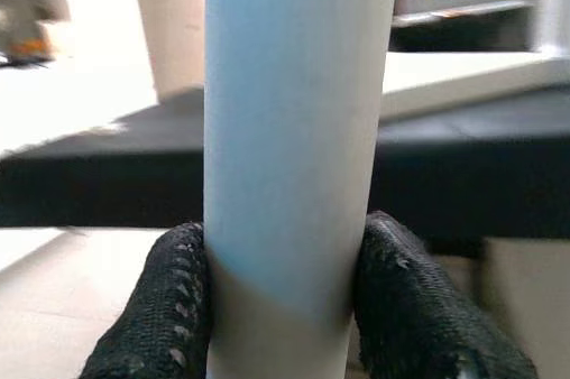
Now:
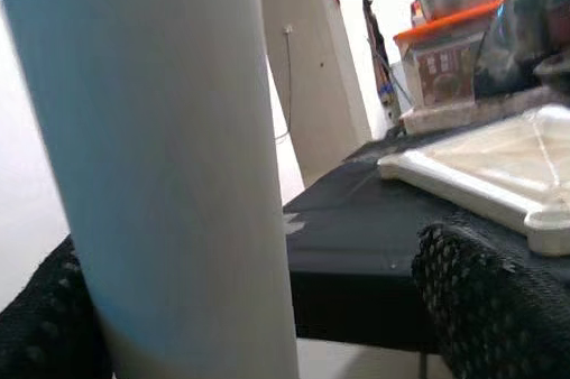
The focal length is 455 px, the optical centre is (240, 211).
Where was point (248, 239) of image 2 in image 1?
moved
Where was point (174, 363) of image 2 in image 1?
moved
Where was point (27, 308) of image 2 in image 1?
on the gripper
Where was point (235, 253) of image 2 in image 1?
moved
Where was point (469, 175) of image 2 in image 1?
hidden
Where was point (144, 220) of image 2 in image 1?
moved
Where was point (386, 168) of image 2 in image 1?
hidden
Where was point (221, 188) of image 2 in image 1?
moved
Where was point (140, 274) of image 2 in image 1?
moved
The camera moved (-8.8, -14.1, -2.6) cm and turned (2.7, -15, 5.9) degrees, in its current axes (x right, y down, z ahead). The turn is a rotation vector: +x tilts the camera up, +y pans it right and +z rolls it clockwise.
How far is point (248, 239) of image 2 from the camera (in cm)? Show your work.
Same point in image 1: it moved, so can't triangulate
Depth by eye ≈ 6.8 cm
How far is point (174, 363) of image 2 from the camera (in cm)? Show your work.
Same point in image 1: it moved, so can't triangulate
Depth by eye ≈ 6.9 cm
